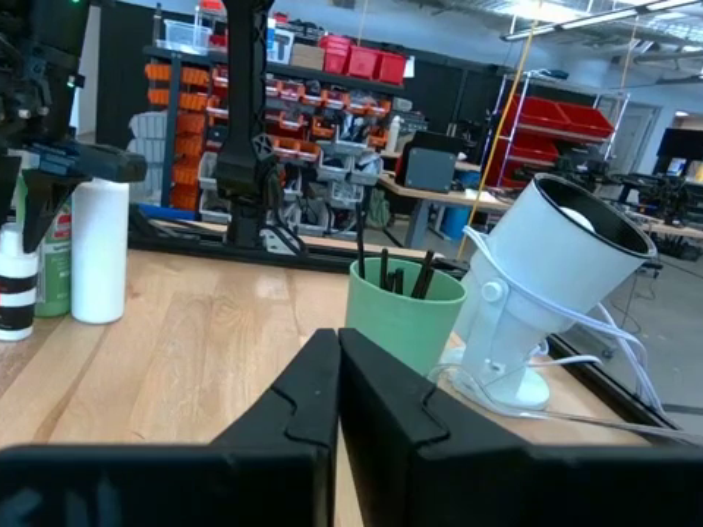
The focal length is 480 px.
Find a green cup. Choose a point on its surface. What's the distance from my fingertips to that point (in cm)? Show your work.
Where the fingertips would meet: at (334, 347), depth ~ 10.9 cm
Green cup: at (404, 322), depth ~ 32.2 cm
Ahead = object depth - fingertip depth = 32.2 - 10.9 = 21.3 cm
Right of the fingertips ~ 6.9 cm
Down from the fingertips ~ 2.0 cm
Straight-line distance = sqrt(ahead**2 + right**2 + down**2) = sqrt(21.3**2 + 6.9**2 + 2.0**2) = 22.5 cm
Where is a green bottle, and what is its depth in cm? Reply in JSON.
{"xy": [53, 302], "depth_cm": 44.4}
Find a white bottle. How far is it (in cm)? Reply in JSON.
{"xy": [13, 264], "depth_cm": 38.5}
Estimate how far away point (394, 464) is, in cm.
6.5
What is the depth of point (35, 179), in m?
0.36
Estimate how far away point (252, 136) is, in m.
0.62
